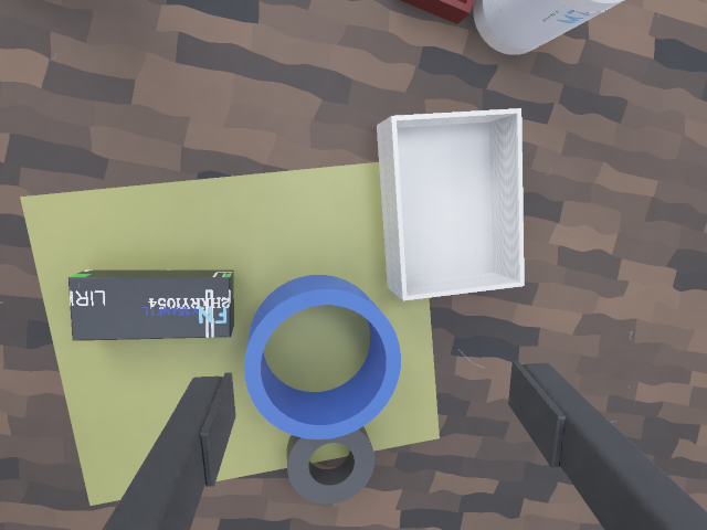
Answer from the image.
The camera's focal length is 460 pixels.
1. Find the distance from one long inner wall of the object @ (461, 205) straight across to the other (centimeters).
8
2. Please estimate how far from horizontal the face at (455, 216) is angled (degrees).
0
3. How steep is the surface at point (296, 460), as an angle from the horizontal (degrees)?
0
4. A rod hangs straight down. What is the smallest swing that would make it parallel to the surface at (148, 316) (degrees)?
90
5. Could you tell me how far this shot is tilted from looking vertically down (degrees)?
13
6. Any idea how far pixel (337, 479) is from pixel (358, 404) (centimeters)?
7
